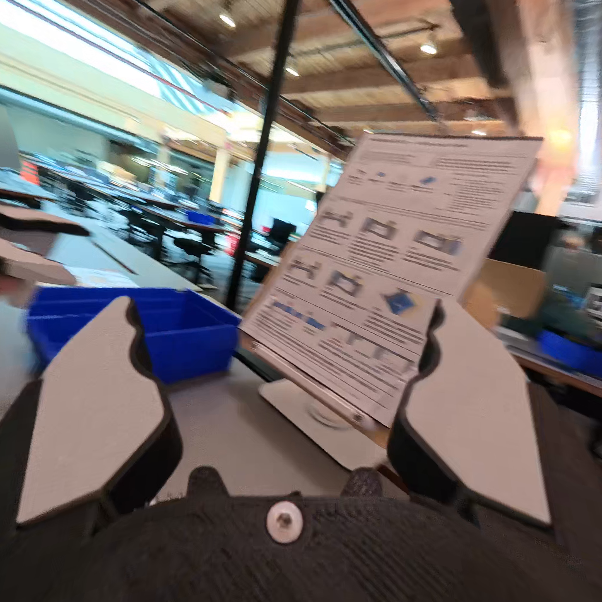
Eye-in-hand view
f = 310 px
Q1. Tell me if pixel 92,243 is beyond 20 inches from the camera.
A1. yep

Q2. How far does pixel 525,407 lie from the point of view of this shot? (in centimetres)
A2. 7.6 centimetres

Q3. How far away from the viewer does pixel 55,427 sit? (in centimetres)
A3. 6.5 centimetres

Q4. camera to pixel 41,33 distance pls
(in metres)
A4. 4.419 metres

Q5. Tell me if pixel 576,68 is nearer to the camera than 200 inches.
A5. yep

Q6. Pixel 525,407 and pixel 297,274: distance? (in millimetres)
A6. 464 millimetres

